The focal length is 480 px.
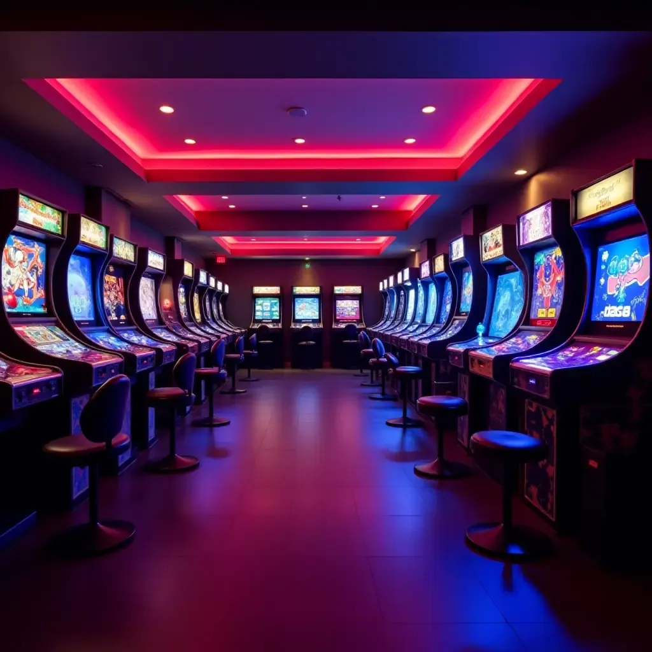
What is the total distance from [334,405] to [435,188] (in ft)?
10.3

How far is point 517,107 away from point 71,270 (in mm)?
3717

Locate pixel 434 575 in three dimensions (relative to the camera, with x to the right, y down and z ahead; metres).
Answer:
(0.51, 1.16, 2.24)

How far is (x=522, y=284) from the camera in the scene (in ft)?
14.1

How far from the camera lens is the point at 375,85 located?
371 cm

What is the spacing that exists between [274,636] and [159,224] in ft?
22.3

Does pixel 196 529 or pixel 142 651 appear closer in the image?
pixel 142 651

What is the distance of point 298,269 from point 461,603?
10627 mm

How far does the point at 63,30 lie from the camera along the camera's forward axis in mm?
2486

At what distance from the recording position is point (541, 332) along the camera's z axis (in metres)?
3.57

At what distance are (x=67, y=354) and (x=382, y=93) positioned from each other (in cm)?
304

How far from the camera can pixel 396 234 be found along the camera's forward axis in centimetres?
849

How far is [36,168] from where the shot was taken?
4336 millimetres

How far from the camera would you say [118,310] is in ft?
16.1

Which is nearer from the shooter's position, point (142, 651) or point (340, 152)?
point (142, 651)

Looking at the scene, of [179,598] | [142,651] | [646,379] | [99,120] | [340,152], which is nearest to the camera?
[142,651]

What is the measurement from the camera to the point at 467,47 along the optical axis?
2676mm

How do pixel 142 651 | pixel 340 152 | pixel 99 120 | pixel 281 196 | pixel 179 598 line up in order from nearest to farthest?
pixel 142 651
pixel 179 598
pixel 99 120
pixel 340 152
pixel 281 196

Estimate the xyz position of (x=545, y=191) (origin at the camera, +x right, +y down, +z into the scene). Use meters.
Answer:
(2.09, -1.28, 4.58)

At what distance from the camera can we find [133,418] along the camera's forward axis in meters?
4.52

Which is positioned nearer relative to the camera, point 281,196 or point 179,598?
point 179,598

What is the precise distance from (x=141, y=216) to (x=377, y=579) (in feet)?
20.2

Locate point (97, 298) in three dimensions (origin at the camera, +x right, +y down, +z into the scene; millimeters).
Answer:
(-1996, -236, 4199)
